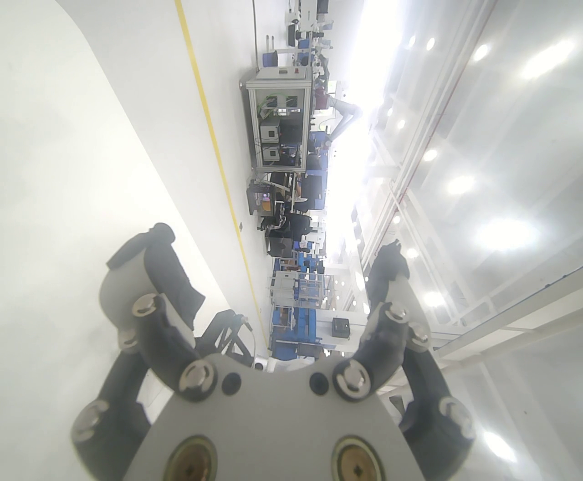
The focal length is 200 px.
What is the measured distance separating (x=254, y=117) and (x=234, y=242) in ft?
5.80

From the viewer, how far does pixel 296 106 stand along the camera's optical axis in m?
2.79

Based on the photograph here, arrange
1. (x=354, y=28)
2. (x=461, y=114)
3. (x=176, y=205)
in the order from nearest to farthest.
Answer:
1. (x=176, y=205)
2. (x=461, y=114)
3. (x=354, y=28)

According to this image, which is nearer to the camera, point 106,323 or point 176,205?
point 106,323

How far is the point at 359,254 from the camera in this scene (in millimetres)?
9609

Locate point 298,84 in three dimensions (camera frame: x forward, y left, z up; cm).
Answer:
(255.9, -22.3, 193.6)

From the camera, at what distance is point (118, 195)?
0.28 m

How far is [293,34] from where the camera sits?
6696 mm

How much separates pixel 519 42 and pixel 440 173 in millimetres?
3362

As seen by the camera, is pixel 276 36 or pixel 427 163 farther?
pixel 427 163

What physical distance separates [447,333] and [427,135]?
6792mm

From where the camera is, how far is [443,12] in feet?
22.09

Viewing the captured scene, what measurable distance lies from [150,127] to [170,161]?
0.749ft

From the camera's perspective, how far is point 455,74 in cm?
653.1

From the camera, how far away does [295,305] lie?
5951 millimetres

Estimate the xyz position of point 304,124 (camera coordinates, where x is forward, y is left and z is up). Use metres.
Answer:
(2.878, -0.348, 1.618)

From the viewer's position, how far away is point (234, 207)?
268.2 centimetres

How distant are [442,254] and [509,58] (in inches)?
215.31

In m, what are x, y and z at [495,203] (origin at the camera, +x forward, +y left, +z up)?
(5.348, -5.655, 0.932)

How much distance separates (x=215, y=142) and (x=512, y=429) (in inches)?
324.63

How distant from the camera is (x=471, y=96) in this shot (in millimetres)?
6276

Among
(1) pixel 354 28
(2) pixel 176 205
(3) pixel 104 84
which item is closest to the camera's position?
(3) pixel 104 84

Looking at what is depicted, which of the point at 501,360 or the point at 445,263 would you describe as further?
the point at 445,263
